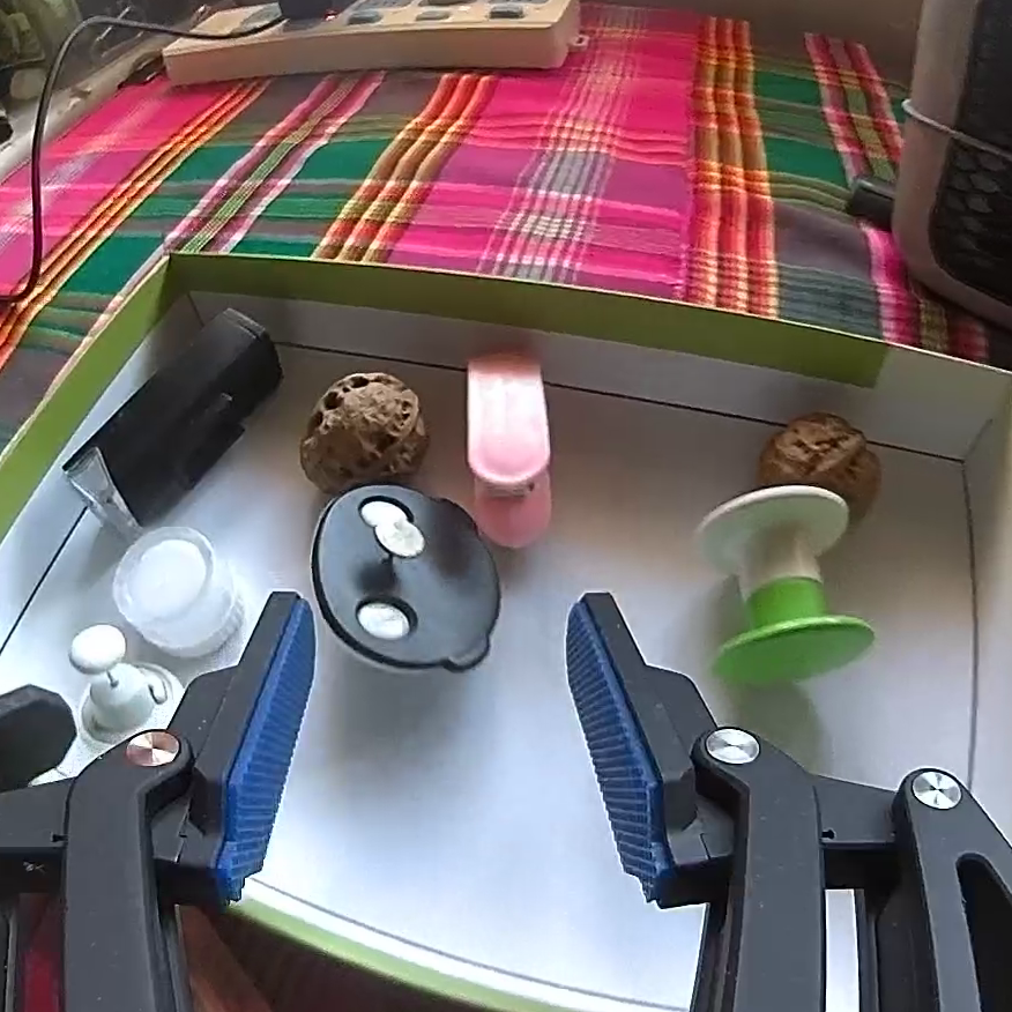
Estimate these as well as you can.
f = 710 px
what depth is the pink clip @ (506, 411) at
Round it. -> 16 centimeters, roughly.
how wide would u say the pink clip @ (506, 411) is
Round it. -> I'd say 2 centimeters.
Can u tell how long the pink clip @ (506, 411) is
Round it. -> Roughly 5 centimeters.
